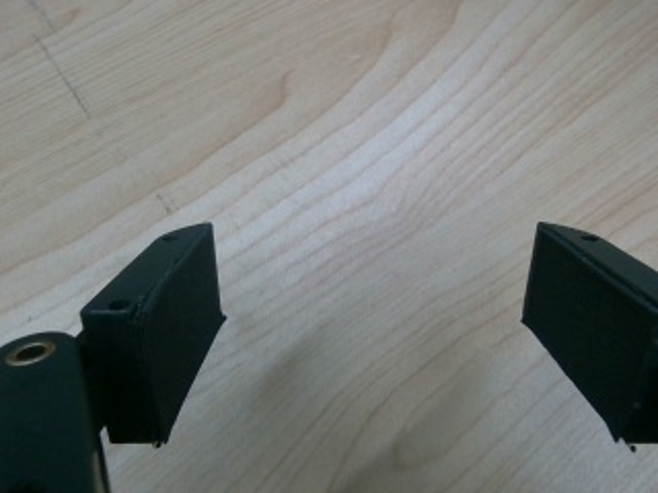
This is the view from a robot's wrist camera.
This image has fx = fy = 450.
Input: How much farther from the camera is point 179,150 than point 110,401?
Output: 8.6 centimetres.
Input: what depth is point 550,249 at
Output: Close to 9.2 centimetres.
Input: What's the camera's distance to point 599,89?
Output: Close to 16.1 centimetres.
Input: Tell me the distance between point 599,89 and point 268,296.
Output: About 14.1 centimetres, straight-line.
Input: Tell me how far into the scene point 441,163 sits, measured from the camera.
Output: 15.0 centimetres.
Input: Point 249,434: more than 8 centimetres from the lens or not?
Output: yep
